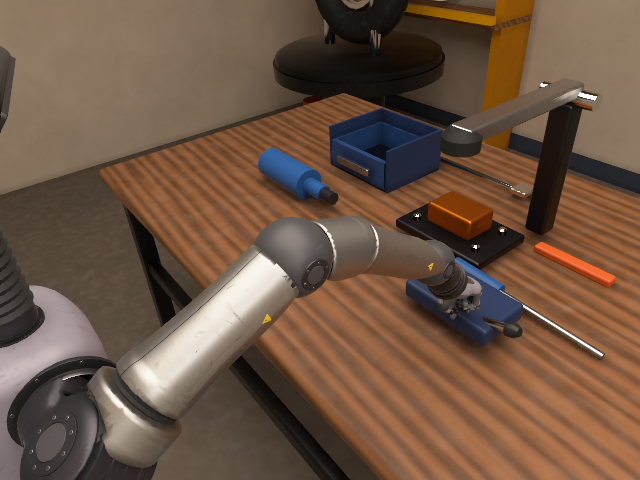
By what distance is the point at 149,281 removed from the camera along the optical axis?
1919mm

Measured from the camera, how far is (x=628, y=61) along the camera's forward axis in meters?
2.797

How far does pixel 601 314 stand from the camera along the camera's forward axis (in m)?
1.012

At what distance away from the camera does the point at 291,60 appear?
3.066 meters

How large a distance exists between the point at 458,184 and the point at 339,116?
0.671 m

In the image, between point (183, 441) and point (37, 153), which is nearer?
point (183, 441)

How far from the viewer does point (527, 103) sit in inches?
36.85

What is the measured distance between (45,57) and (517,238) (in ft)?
10.608

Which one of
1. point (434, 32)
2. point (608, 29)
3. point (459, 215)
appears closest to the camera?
point (459, 215)

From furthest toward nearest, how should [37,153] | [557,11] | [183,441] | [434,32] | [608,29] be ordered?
[434,32] → [37,153] → [557,11] → [608,29] → [183,441]

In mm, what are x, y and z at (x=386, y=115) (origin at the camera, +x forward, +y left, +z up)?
(1645, -216, 404)

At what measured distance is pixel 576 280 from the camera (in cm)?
110.1

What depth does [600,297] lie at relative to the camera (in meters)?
1.053

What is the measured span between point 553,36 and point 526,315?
2669mm

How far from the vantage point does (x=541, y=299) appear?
1057mm

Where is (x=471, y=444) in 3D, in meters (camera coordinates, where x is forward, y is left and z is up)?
(0.793, -0.237, -0.320)

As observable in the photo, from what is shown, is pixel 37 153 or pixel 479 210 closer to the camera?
pixel 479 210

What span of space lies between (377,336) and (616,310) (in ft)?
1.595

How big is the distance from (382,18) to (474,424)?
2.574 m

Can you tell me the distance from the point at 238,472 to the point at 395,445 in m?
1.066

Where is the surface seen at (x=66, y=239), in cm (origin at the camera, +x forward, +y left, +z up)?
(291.8, 145.8, 0.3)

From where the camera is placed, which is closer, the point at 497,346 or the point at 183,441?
the point at 497,346

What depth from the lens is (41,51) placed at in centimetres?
321.3
